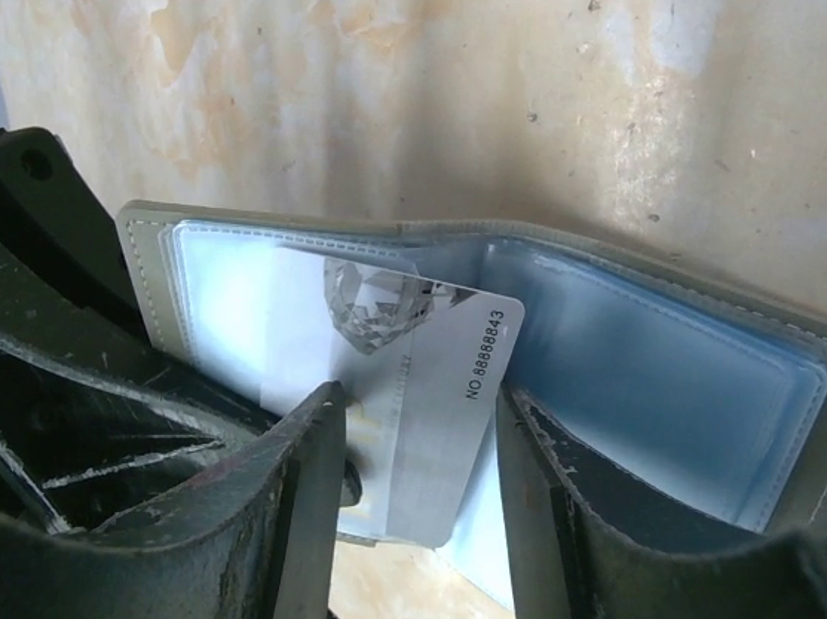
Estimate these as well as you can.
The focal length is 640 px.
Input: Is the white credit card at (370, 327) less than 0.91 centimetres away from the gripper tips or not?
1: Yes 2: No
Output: 2
